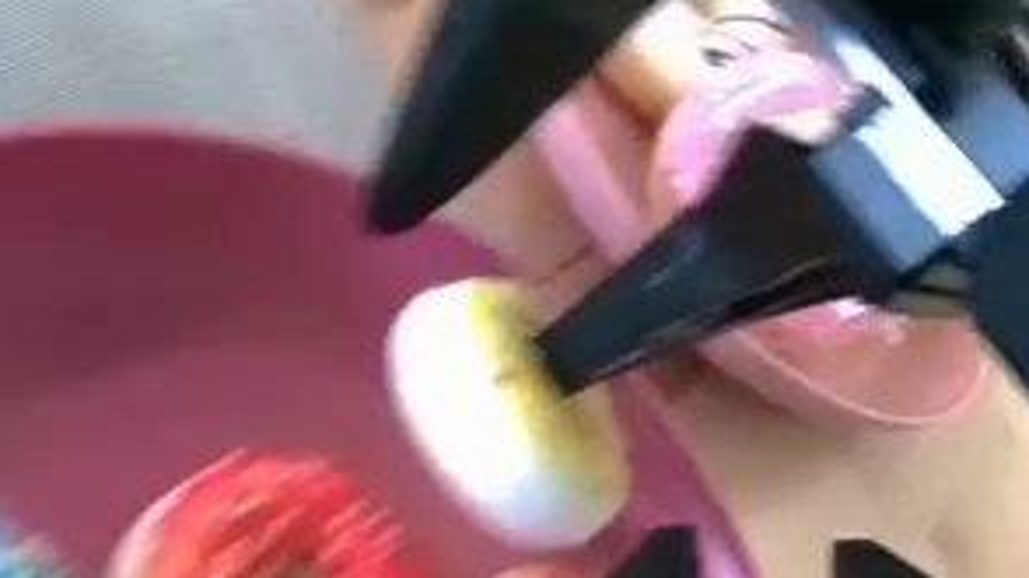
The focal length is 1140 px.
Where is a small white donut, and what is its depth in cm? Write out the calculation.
Position in the image: (516, 443)
Edges: (411, 306), (600, 526)
Apparent size = sqrt((600 - 411)^2 + (526 - 306)^2) = 290 px
Real size: about 4.6 cm
Depth = focal length * real size / apparent size = 1140 * 4.6 / 290 = 18.1 cm
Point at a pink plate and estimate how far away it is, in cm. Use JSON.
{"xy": [43, 310], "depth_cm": 17.6}
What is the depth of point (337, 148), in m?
0.253
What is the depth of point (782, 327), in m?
0.295
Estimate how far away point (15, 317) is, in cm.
17.2
